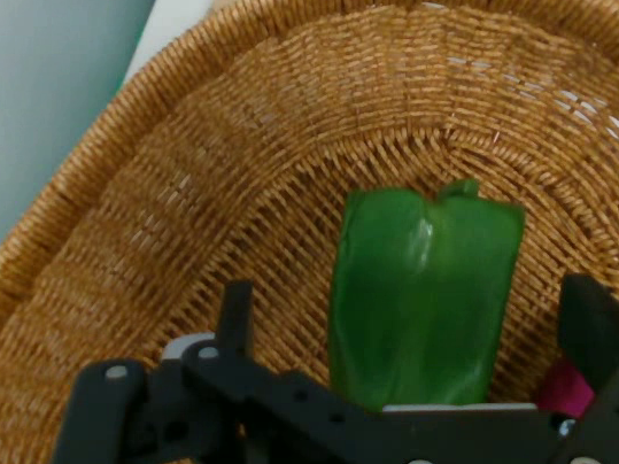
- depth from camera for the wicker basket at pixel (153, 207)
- It's 11.3 in away.
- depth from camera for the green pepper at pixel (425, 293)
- It's 8.9 in away.
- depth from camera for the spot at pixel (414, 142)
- It's 11.6 in away.
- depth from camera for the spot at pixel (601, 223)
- It's 11.0 in away.
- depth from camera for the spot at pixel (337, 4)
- It's 9.8 in away.
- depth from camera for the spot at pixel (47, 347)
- It's 11.4 in away.
